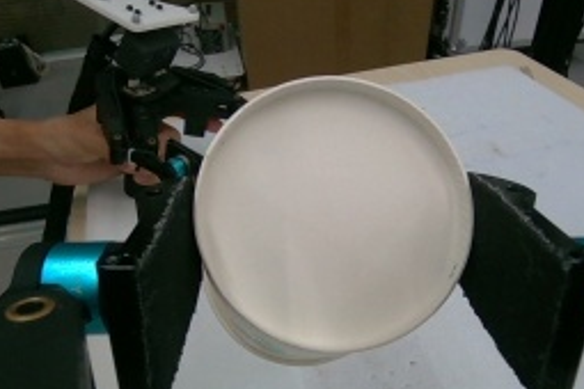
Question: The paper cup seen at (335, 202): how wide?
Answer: 2.2 inches

